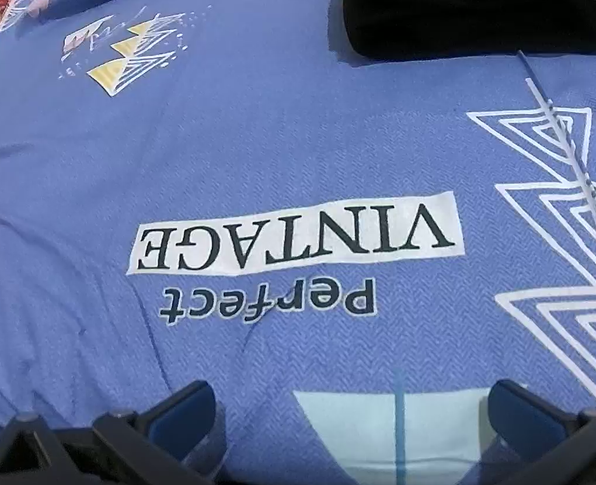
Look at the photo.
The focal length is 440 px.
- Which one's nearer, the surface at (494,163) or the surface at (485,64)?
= surface at (494,163)
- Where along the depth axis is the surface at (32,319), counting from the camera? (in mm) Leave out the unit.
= 236
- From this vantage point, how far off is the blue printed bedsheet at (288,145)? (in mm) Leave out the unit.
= 261
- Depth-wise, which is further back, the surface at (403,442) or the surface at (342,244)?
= surface at (342,244)
